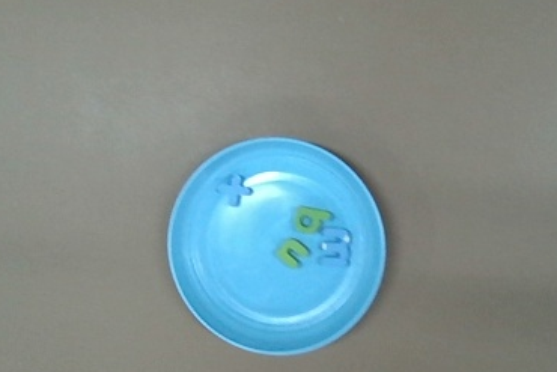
Tell me the distance between the camera and the blue plate at pixel (277, 240).

Along the camera's viewing axis, the blue plate at pixel (277, 240) is 54.9 cm out.

What's the depth to the blue cross at pixel (231, 189)?

From the lens, the blue cross at pixel (231, 189) is about 54.8 cm away.

Width across the blue plate at pixel (277, 240), please.

The breadth of the blue plate at pixel (277, 240) is about 20.1 cm.

Using depth, how far is the blue cross at pixel (231, 189) from the blue plate at pixel (277, 240)?

As the crow flies, the blue cross at pixel (231, 189) to the blue plate at pixel (277, 240) is 6.5 cm.

